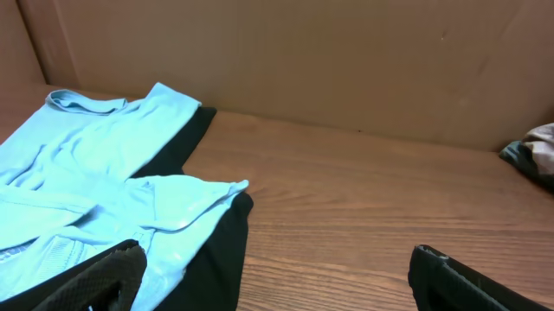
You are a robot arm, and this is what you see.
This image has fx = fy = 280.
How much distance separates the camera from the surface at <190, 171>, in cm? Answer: 41.0 centimetres
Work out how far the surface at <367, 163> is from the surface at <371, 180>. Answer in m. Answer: 0.055 metres
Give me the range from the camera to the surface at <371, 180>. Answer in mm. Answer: 458 millimetres
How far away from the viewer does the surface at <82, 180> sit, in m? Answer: 0.329 metres
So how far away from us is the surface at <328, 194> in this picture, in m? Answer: 0.409 metres
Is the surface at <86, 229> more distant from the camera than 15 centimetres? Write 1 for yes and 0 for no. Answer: 1
